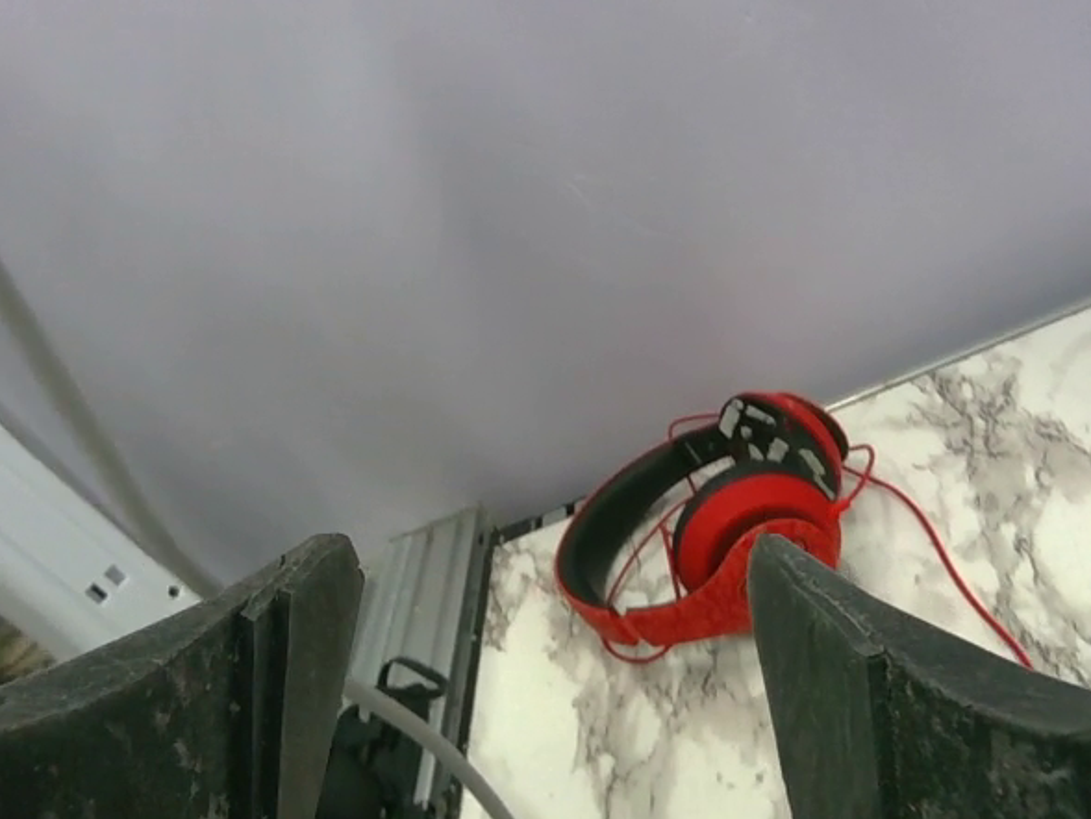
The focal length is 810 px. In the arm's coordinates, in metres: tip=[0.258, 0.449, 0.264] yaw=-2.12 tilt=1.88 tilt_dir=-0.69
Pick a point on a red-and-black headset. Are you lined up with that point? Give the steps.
Red-and-black headset: at (773, 491)
Where the gripper would land if lowered straight down: below the picture
Offset right in the picture ≈ 0.039 m
Offset up in the picture ≈ 0.221 m
Picture right, in the arm's axes = (cos(yaw), sin(yaw)) = (cos(-2.12), sin(-2.12)) = (-0.522, -0.853)
Picture up, in the arm's axes = (-sin(yaw), cos(yaw)) = (0.853, -0.522)
Move = offset right × picture right + offset up × picture up = 0.039 × (-0.522, -0.853) + 0.221 × (0.853, -0.522) = (0.168, -0.149) m
New position = tip + move = (0.258, 0.449) + (0.168, -0.149) = (0.426, 0.300) m
Length of the move = √(0.168² + (-0.149)²) = 0.225 m
Lined up (within 0.02 m)? 0.225 ≥ 0.02, so no
